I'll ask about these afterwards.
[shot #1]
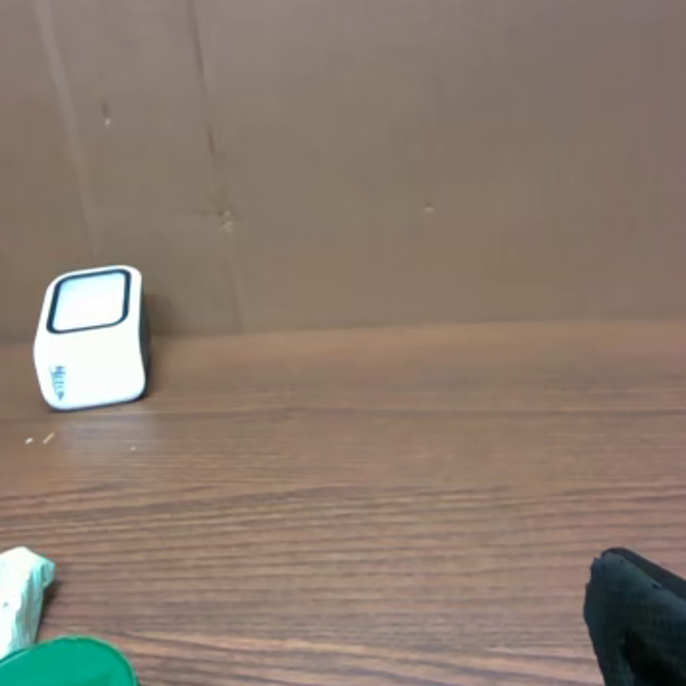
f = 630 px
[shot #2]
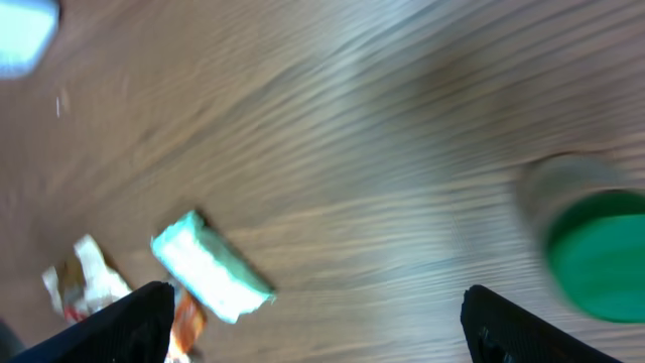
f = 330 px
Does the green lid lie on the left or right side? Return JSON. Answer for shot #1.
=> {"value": "left"}
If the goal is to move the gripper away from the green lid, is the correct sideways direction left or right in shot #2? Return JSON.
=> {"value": "left"}
